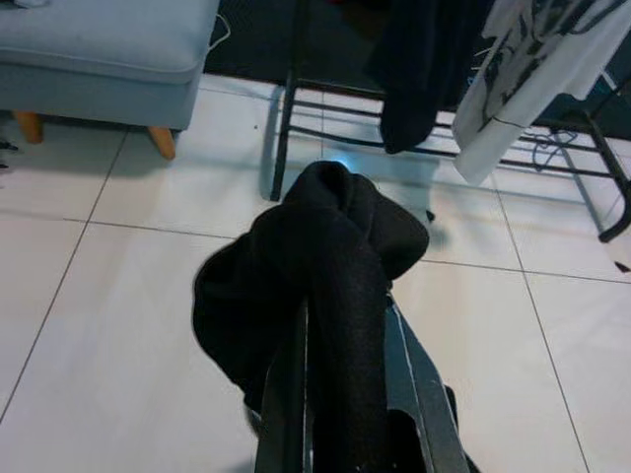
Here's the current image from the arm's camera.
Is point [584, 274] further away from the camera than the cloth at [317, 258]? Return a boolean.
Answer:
true
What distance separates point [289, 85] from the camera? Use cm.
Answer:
111.4 centimetres
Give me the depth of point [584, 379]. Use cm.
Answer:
94.1 centimetres
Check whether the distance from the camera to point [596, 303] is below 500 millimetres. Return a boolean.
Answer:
false
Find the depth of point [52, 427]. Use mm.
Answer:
677 millimetres
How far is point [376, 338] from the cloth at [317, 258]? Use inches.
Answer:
0.8 inches
